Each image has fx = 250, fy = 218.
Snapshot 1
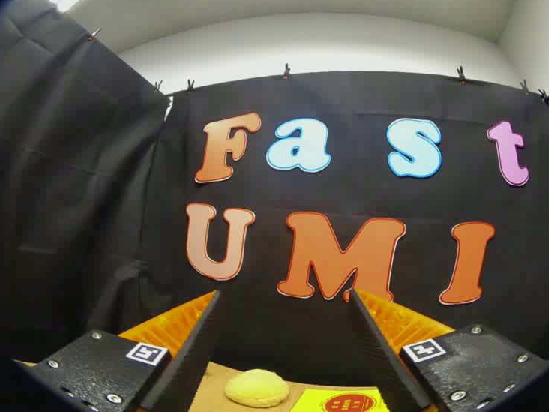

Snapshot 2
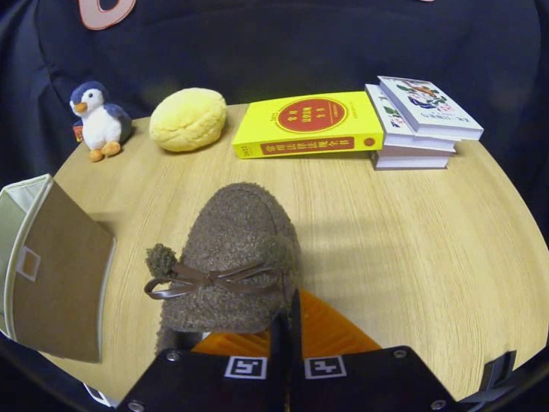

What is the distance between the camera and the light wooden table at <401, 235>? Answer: 30.2 centimeters
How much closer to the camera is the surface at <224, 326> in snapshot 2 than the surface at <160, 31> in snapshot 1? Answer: 174.4 centimeters
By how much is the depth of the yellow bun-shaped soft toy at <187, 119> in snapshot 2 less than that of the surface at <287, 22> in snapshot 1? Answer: 117.5 centimeters
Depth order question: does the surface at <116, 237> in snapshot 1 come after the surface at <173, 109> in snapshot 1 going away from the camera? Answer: No
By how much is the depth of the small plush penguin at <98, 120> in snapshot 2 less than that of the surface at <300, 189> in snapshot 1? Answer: 40.2 centimeters
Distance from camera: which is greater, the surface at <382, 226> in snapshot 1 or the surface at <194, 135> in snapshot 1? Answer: The surface at <194, 135> in snapshot 1
